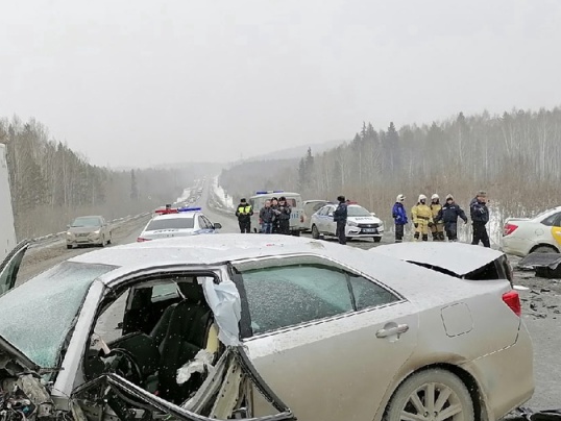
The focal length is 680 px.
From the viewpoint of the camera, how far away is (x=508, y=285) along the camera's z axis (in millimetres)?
4928

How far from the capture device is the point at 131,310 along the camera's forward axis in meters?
4.99

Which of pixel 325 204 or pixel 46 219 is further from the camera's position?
pixel 46 219

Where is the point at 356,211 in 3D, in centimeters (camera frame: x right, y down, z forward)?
(312, 7, 2938)

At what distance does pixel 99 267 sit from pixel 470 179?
63.1 meters

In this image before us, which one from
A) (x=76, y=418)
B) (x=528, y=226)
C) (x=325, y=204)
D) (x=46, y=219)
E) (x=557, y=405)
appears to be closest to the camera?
(x=76, y=418)

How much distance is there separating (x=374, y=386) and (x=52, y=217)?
2815 inches

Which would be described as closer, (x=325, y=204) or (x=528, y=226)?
(x=528, y=226)

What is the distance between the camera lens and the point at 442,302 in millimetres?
4437

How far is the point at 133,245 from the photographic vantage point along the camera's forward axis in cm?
446

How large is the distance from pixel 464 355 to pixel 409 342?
46 cm

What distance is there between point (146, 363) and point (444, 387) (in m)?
1.88

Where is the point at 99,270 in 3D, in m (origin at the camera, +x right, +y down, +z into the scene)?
(-1.07, 0.36, 3.93)

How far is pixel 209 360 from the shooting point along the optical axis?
3.72 m

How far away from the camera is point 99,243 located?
32306 mm

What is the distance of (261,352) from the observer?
3.63 m

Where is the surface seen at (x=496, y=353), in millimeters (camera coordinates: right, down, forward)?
(1398, 945, 4588)

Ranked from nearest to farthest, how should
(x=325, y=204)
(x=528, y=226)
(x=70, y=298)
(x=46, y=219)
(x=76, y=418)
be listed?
(x=76, y=418), (x=70, y=298), (x=528, y=226), (x=325, y=204), (x=46, y=219)

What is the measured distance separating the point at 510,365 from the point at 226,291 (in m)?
2.11

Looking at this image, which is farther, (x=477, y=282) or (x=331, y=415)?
(x=477, y=282)

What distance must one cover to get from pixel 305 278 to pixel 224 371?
0.92 m

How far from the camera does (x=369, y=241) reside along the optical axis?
2810cm

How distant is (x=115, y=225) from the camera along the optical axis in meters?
60.8
